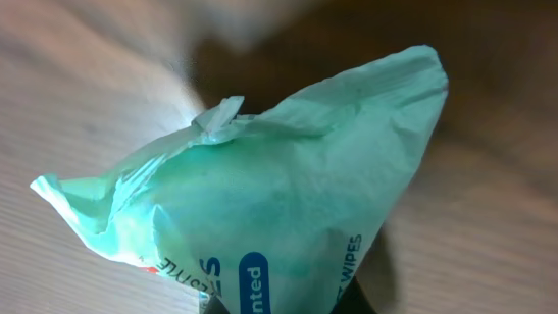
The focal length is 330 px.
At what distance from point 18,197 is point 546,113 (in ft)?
0.588

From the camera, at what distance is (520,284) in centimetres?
11.2

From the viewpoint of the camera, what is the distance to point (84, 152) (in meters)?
0.113

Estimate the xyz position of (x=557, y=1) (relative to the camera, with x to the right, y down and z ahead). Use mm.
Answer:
(63, -35, 75)

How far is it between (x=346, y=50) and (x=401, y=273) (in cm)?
8.0

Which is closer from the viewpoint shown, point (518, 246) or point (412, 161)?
point (412, 161)

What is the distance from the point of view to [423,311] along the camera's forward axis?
12.4 cm

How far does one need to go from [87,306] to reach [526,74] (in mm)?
192

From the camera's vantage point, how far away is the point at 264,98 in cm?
9.5

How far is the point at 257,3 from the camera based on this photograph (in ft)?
0.275

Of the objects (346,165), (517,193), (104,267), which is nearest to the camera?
(346,165)

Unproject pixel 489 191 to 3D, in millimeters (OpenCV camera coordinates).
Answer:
(62, 10, 98)

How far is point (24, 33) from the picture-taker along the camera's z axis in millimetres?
96

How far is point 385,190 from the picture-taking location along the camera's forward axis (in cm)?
7.5

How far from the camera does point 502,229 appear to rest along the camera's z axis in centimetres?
10.3

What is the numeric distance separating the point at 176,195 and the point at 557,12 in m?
0.097

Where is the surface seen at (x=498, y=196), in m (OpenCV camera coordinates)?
(0.065, 0.012, 0.098)

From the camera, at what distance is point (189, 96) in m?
0.098

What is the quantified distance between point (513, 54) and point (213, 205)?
81 mm

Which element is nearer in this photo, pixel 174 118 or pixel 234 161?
pixel 234 161

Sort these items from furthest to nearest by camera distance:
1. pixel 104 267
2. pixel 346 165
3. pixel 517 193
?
pixel 104 267
pixel 517 193
pixel 346 165

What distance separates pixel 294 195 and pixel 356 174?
1.5 cm
